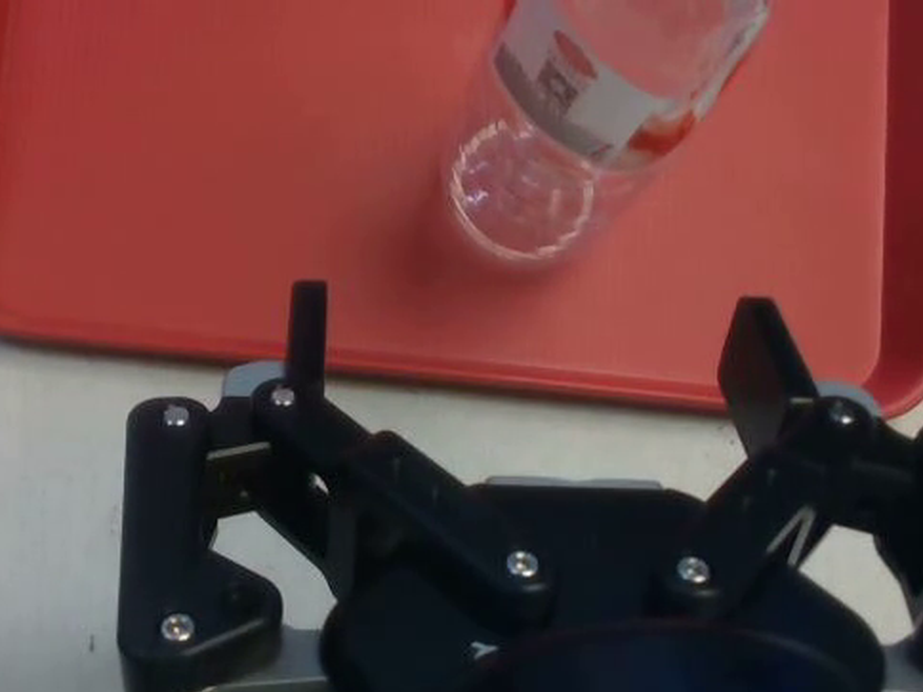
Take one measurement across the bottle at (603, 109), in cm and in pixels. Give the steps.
Real size ~ 5.1 cm
Edges: (500, 38), (666, 153)
Apparent size = sqrt((666 - 500)**2 + (153 - 38)**2) = 202 px
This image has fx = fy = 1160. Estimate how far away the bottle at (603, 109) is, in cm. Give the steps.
Distance from the camera = focal length * real size / apparent size = 1160 * 5.1 / 202 = 29.3 cm
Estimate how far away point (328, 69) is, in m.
0.41
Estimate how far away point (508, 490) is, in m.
0.16
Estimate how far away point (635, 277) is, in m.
0.41
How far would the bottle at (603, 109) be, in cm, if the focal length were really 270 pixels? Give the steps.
Distance from the camera = focal length * real size / apparent size = 270 * 5.1 / 202 = 6.8 cm
